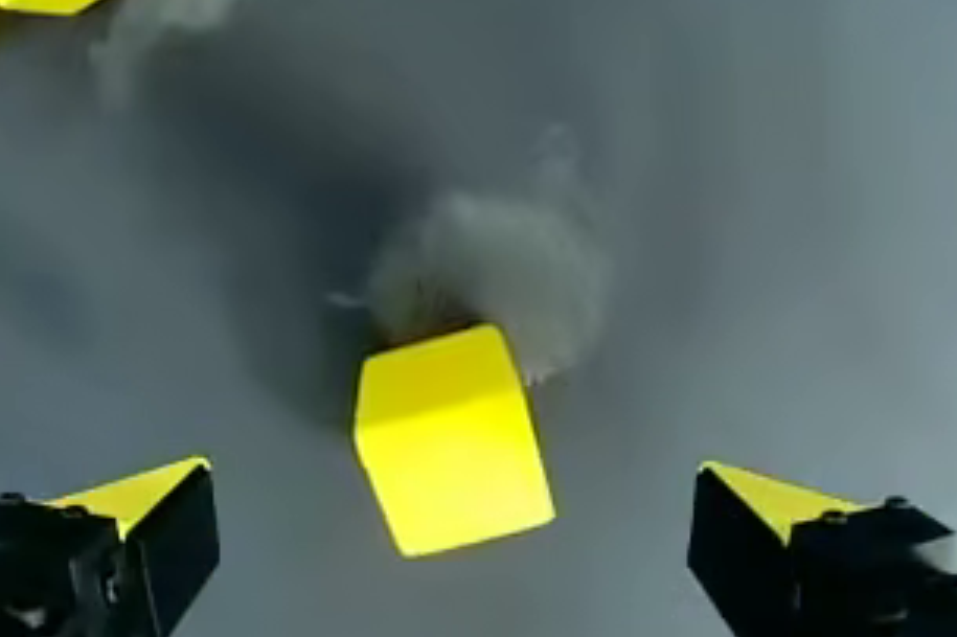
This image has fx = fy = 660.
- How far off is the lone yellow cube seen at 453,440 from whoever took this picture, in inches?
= 4.2
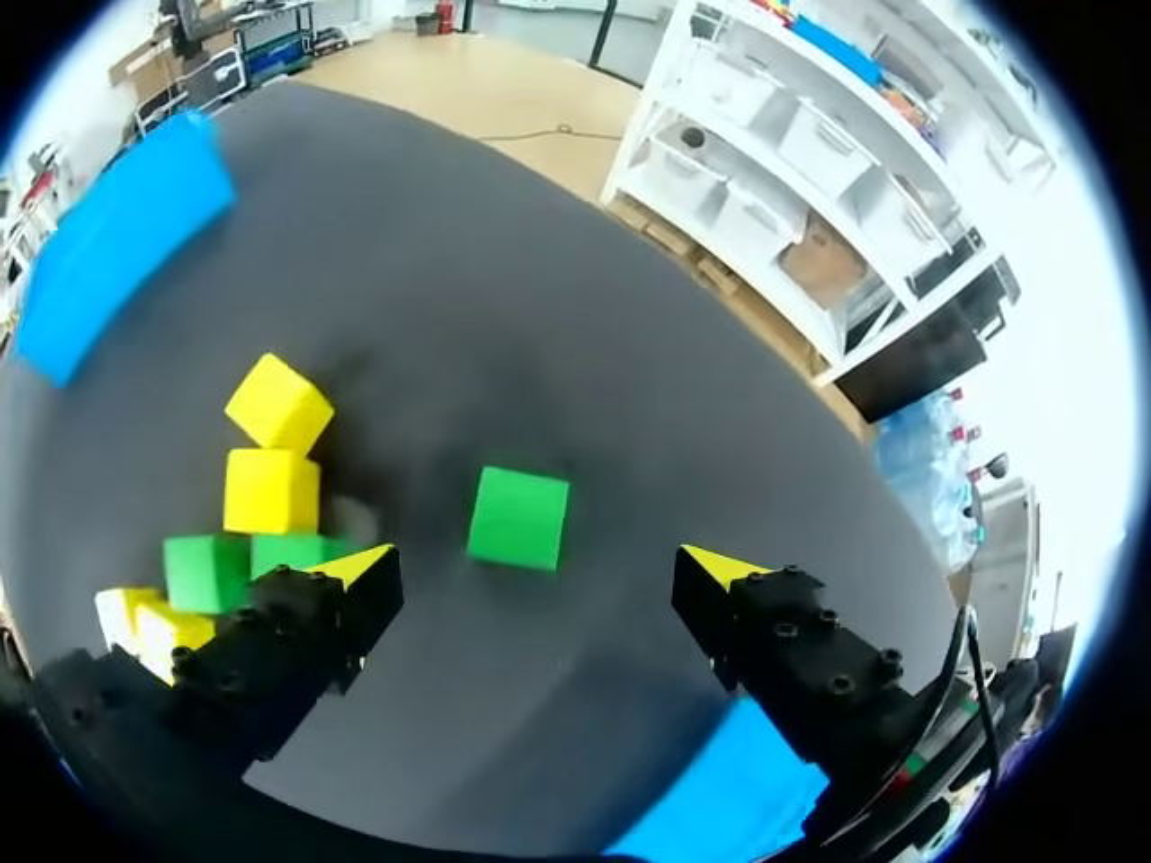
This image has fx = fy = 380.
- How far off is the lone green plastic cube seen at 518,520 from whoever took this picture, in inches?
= 4.6
